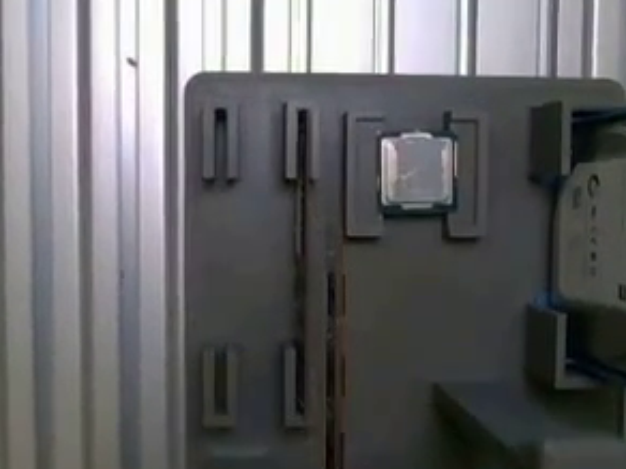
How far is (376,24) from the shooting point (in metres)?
0.400

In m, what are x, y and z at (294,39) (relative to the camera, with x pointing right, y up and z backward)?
(-0.009, 0.090, -0.396)

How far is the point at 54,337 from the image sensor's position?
386mm

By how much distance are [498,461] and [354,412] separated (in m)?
0.100

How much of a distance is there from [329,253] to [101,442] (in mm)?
138

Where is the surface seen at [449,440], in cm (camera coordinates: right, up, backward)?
(6.4, -9.8, -40.1)

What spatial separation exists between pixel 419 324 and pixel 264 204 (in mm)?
91

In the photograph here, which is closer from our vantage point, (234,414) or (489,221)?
(234,414)

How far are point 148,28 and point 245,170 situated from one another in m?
0.079

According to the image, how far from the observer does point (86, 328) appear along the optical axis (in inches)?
15.30

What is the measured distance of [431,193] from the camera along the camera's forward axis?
1.268ft

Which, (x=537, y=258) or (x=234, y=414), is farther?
(x=537, y=258)

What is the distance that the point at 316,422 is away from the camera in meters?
0.390

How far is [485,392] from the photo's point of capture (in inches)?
14.93

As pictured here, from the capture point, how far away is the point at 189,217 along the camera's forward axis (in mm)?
387

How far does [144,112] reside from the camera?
1.277 ft
